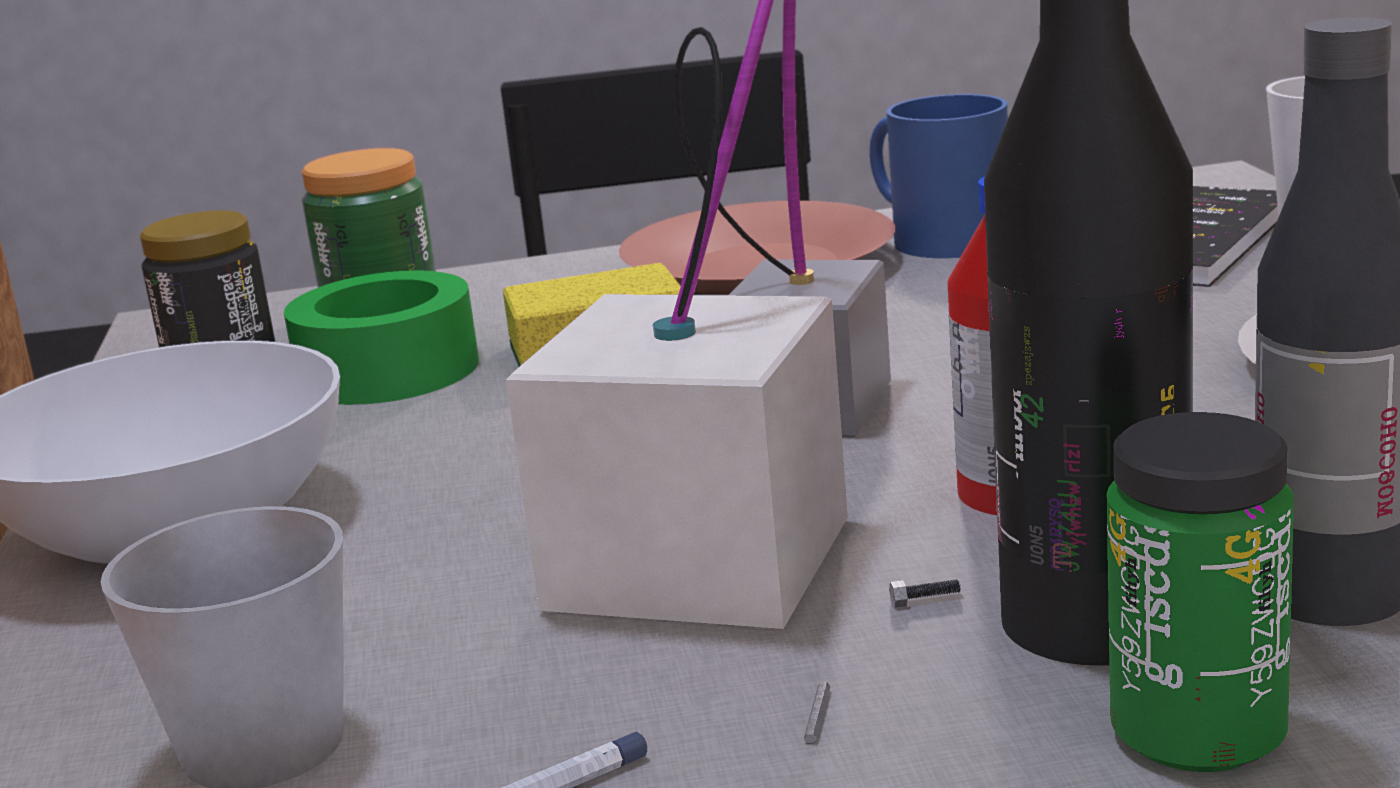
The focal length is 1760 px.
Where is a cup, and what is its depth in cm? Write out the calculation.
Location: (244, 656)
Edge pixels: (128, 647), (342, 646)
Apparent size = √((342 − 128)² + (647 − 646)²) = 214 px
Real size ≈ 7.7 cm
Distance from the camera = focal length × real size ÷ apparent size = 1760 × 7.7 ÷ 214 = 63.3 cm
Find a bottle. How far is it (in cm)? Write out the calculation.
Location: (1338, 333)
Edge pixels: (1327, 19), (1327, 625)
Apparent size = 625 − 19 = 606 px
Real size ≈ 23.5 cm
Distance from the camera = focal length × real size ÷ apparent size = 1760 × 23.5 ÷ 606 = 68.3 cm
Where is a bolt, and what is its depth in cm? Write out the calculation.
Location: (920, 590)
Edge pixels: (890, 594), (960, 591)
Apparent size = √((960 − 890)² + (594 − 591)²) = 70 px
Real size ≈ 3.0 cm
Distance from the camera = focal length × real size ÷ apparent size = 1760 × 3.0 ÷ 70 = 75.4 cm
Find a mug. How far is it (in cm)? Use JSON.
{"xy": [936, 168], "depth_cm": 119.0}
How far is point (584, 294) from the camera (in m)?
1.077
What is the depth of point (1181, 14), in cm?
450.3
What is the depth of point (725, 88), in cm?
244.7
